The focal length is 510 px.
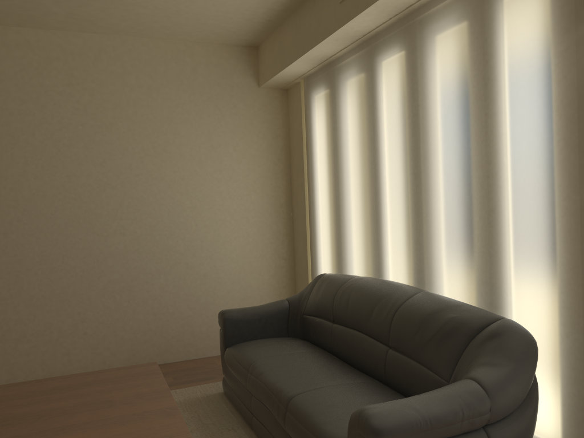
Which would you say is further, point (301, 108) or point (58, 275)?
point (301, 108)

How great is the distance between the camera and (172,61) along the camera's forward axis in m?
4.70

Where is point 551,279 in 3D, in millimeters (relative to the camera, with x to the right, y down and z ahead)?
(1170, 274, 2278)

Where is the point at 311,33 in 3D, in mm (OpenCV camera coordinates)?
(149, -1407, 3833)

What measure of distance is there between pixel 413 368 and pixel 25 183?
137 inches

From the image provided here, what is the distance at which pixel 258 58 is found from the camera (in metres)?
4.99

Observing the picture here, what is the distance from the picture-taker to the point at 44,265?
14.2 ft

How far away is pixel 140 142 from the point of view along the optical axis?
15.1 feet

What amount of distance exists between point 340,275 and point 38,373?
2743 millimetres

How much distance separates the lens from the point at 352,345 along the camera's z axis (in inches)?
122

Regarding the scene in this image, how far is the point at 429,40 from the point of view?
2.99m

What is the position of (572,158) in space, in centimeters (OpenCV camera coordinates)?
(119, -26, 215)

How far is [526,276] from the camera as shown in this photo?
241 cm

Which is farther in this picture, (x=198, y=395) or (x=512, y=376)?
(x=198, y=395)

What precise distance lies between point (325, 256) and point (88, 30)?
284 cm

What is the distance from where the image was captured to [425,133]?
3.07 metres

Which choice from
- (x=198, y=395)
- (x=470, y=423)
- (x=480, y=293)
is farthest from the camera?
(x=198, y=395)

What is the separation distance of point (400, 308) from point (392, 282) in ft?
1.20

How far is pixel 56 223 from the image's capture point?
14.3 feet

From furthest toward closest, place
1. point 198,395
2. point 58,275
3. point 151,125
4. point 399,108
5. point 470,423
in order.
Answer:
point 151,125, point 58,275, point 198,395, point 399,108, point 470,423

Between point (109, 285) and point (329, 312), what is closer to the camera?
point (329, 312)

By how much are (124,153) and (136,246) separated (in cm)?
84

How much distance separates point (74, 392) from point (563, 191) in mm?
2593
